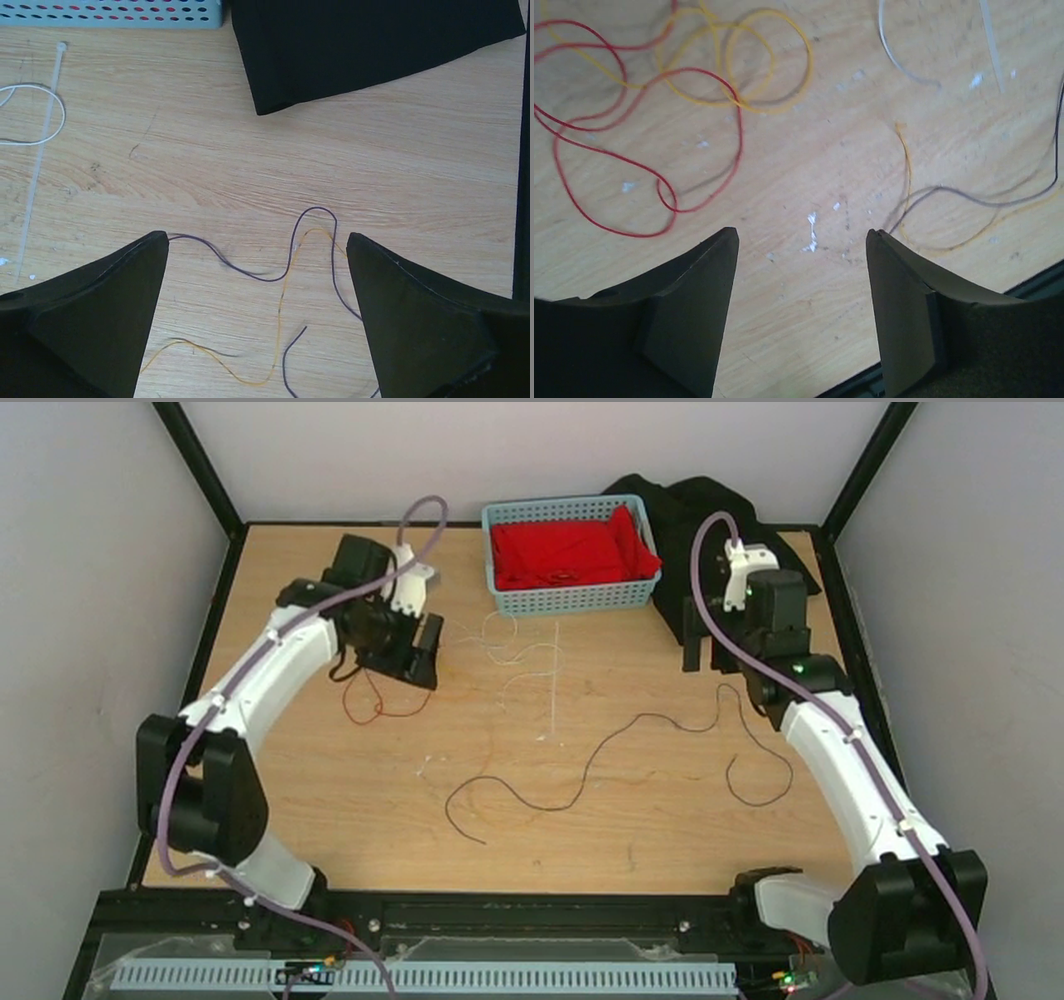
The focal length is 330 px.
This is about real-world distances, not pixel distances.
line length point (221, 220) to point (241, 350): 13.0 centimetres.
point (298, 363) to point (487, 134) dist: 31.4 centimetres.
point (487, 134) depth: 34.7 centimetres.
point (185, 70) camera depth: 33.9 centimetres.
